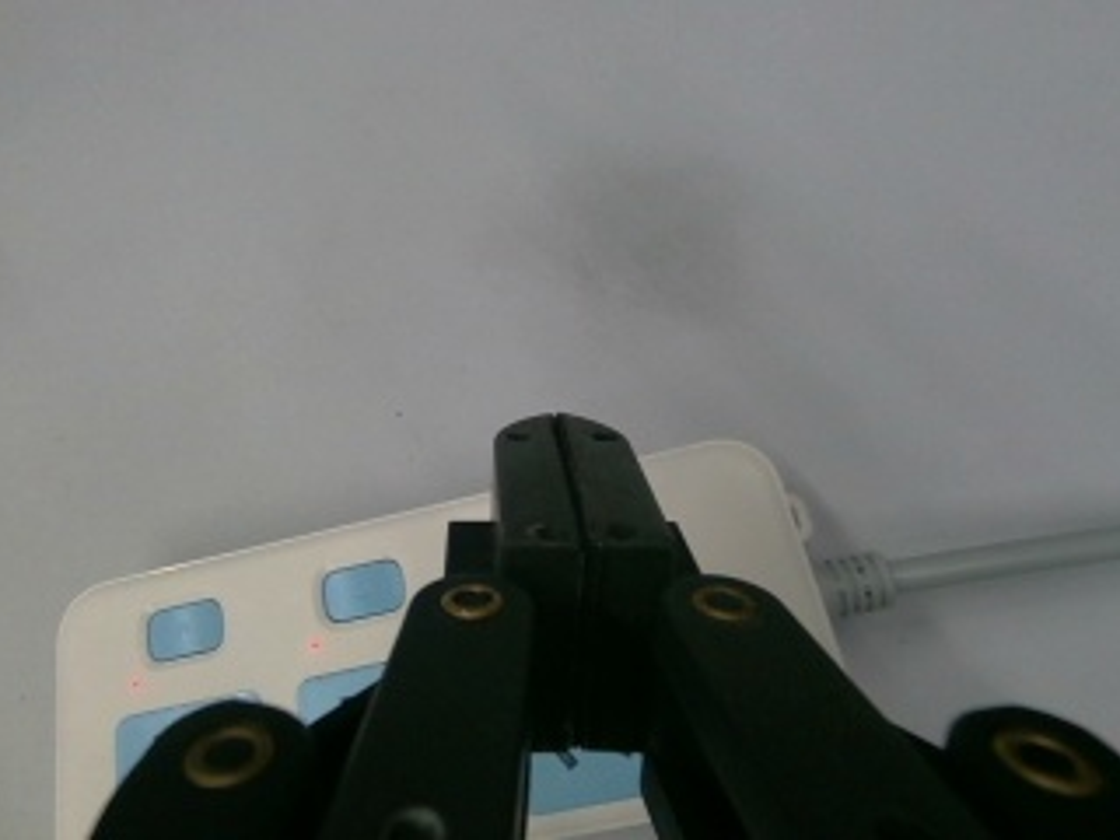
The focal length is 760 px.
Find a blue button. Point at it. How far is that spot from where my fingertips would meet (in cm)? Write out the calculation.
Where the fingertips would meet: at (535, 464), depth ≈ 11.2 cm
Blue button: at (183, 628), depth ≈ 17.0 cm
Ahead = object depth - fingertip depth = 17.0 - 11.2 = 5.8 cm
Right of the fingertips ≈ -7.4 cm
Down from the fingertips ≈ 4.0 cm
Straight-line distance = √(ahead² + right² + down²) = √(5.8² + (-7.4)² + 4.0²) = 10.2 cm
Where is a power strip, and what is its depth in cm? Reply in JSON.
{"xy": [260, 621], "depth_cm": 16.7}
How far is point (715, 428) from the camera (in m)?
0.192
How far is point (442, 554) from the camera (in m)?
0.165
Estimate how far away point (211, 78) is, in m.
0.265
